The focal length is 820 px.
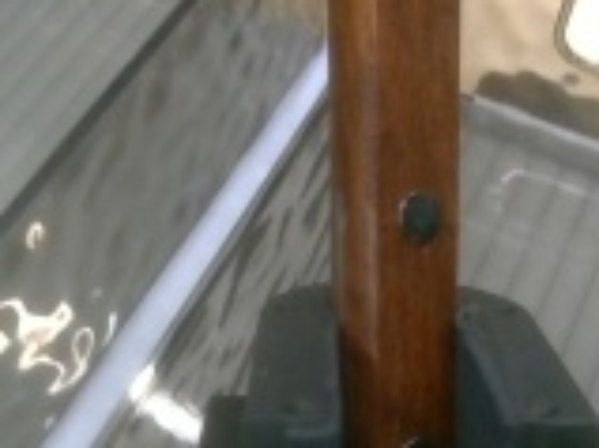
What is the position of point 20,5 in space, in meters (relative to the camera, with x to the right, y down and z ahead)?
(-0.098, -0.076, 0.297)

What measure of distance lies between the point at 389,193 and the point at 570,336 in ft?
0.54

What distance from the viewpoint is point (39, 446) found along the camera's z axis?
0.691ft

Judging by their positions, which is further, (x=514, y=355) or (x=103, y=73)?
(x=103, y=73)

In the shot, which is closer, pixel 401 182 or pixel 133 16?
pixel 401 182

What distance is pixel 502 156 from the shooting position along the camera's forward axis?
0.26m

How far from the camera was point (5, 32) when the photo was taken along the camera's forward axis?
29.1 cm

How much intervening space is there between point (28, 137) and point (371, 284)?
209mm

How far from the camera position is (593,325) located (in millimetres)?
229

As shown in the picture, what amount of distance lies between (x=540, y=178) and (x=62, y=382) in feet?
0.50

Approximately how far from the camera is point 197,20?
0.652 feet

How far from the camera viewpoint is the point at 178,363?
0.15 metres

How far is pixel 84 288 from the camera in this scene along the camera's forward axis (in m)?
0.20

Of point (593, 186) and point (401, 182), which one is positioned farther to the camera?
point (593, 186)

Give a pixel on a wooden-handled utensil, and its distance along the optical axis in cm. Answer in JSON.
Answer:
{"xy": [393, 129], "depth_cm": 8.2}

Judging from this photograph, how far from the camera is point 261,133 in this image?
0.866 ft

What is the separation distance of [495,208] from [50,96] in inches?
5.84

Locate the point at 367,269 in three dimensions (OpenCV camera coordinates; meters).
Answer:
(0.007, 0.005, 0.084)
